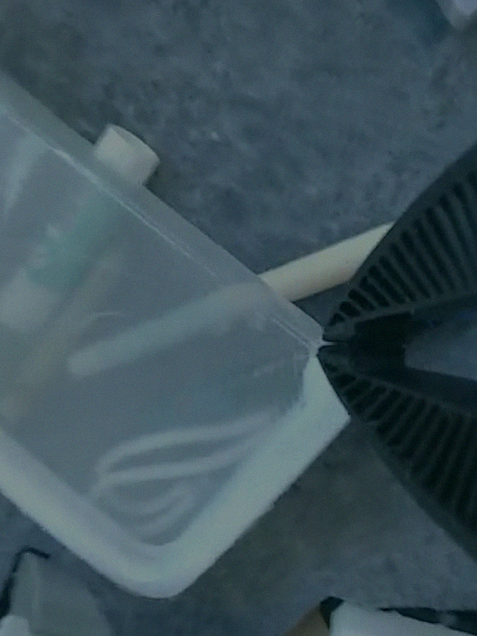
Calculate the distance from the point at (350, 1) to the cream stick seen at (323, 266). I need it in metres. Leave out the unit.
0.079
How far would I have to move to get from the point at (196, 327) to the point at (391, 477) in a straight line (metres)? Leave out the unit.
0.083
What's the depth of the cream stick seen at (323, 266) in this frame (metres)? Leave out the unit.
0.167
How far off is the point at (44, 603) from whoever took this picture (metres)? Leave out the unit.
0.164
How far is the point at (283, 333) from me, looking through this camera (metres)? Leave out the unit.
0.180
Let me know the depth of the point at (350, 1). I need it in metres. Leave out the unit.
0.158
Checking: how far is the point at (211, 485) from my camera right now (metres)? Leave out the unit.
0.189
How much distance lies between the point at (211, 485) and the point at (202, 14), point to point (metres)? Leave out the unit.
0.159
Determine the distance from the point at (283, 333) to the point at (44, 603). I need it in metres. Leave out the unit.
0.111
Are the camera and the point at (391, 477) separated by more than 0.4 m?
nope
